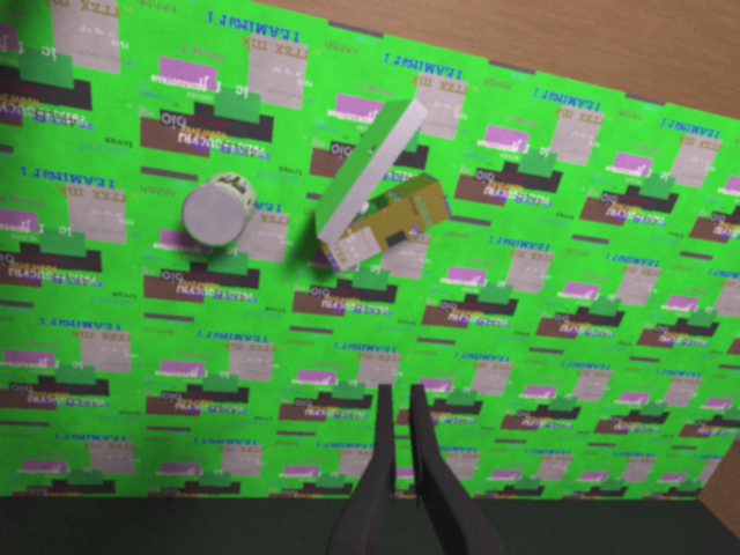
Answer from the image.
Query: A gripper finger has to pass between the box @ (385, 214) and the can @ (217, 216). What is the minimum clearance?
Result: About 91 mm
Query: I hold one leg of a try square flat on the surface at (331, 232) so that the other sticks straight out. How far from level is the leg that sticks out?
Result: About 90 degrees
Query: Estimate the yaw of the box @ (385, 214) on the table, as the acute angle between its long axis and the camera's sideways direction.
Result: About 25 degrees
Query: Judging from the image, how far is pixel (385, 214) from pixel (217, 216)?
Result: About 208 mm
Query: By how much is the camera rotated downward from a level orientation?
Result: About 66 degrees
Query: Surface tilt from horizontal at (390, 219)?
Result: About 0 degrees
